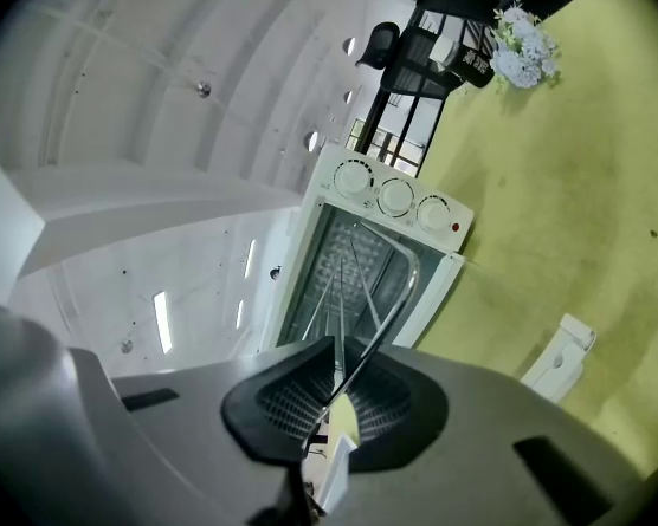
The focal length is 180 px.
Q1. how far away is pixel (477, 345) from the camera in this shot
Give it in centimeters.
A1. 18.1

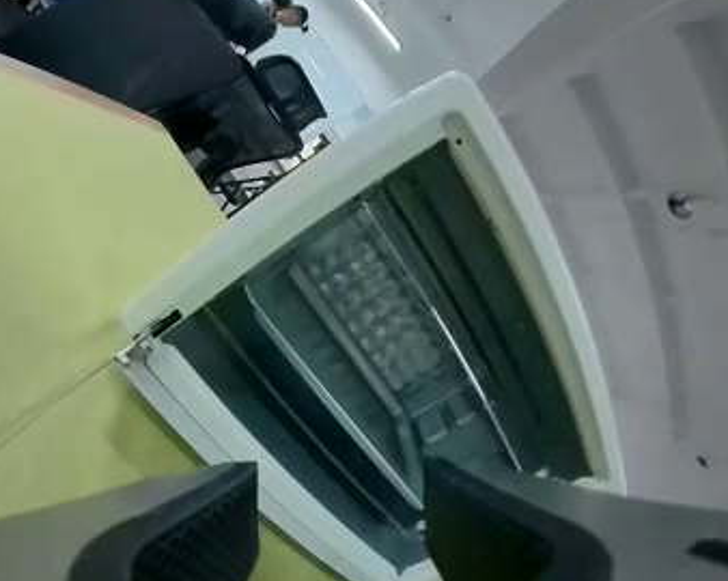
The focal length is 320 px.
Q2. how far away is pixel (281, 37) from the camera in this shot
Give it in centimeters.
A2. 415.2

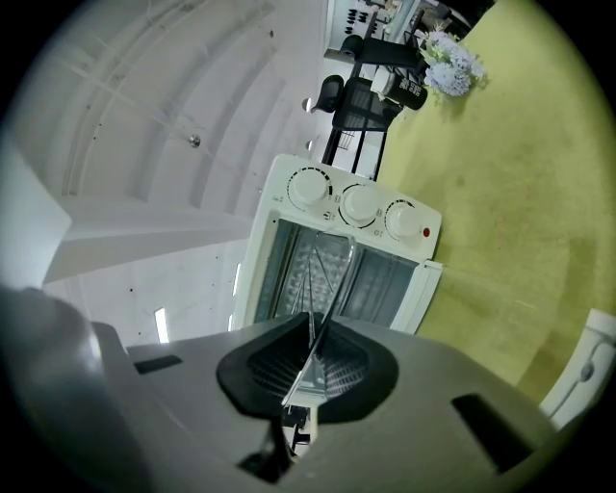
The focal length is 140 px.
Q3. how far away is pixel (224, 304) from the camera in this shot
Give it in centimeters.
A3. 479.4

